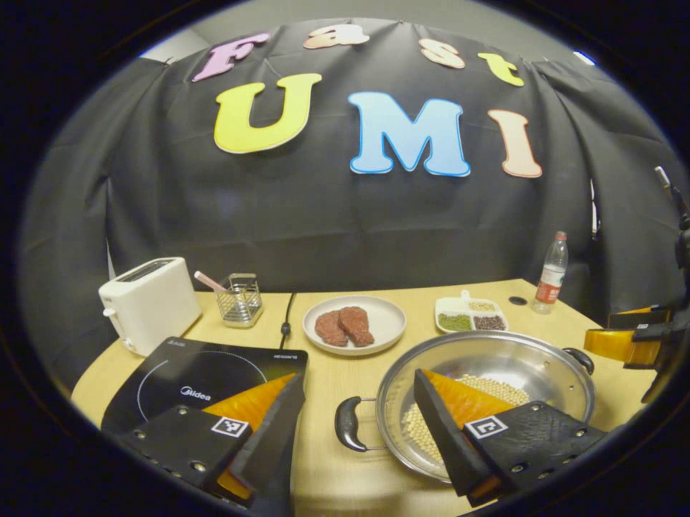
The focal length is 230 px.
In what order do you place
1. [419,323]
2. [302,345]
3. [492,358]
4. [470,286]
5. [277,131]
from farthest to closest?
[470,286] → [277,131] → [419,323] → [302,345] → [492,358]

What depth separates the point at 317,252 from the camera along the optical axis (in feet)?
2.271

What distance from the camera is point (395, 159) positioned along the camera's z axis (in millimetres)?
621

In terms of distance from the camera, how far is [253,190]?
621mm

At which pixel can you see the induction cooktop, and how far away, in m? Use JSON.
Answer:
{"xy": [203, 374], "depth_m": 0.257}

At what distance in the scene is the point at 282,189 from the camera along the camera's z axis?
628mm

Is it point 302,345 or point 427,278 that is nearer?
point 302,345

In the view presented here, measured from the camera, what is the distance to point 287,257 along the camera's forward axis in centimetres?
69.0

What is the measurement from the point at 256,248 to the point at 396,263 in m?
0.441

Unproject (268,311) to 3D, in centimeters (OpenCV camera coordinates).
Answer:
(-20.7, 15.9, 58.0)

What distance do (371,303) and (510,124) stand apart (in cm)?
90.9

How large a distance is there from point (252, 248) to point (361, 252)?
33.7cm

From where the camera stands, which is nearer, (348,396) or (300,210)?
(348,396)

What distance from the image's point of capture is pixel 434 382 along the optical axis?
0.121 metres

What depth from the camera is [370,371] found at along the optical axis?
0.354 meters

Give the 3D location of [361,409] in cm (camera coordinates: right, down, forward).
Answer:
(1.9, 24.9, 26.6)

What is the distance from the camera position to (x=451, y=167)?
62.5 cm

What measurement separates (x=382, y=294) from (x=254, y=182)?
1.756 ft
